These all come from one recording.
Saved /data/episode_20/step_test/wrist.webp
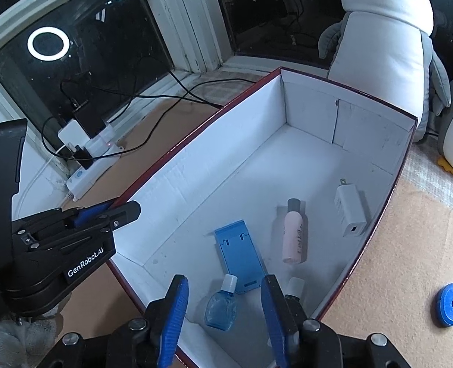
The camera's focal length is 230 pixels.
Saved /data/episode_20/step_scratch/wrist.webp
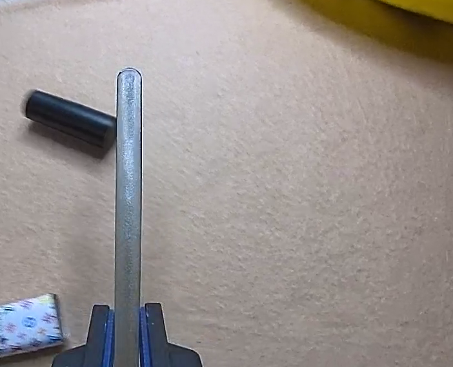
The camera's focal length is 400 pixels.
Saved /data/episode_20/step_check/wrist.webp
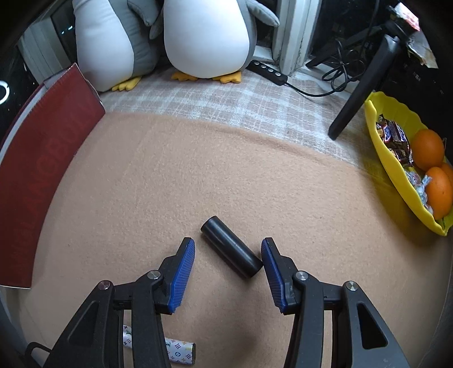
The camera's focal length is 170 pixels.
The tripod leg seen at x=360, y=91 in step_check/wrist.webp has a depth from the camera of 12 cm.
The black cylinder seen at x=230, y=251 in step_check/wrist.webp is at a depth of 12 cm.
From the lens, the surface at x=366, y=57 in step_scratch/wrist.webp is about 23 cm away.
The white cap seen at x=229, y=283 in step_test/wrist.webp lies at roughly 20 cm from the camera.
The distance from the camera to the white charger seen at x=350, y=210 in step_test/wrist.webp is 21 cm.
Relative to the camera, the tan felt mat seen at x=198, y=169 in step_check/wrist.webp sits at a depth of 15 cm.
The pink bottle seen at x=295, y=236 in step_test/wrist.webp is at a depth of 22 cm.
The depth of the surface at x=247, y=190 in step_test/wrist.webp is 29 cm.
